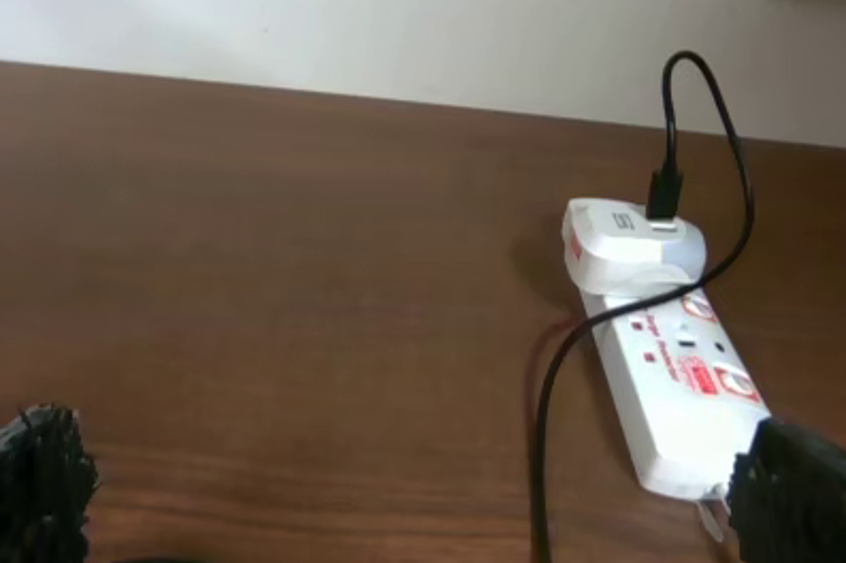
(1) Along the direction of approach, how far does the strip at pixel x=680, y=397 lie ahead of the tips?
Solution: 16.8 cm
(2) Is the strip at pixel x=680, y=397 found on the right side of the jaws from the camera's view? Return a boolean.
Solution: true
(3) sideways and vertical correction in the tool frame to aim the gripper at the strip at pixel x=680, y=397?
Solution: right by 11.4 cm and down by 13.8 cm
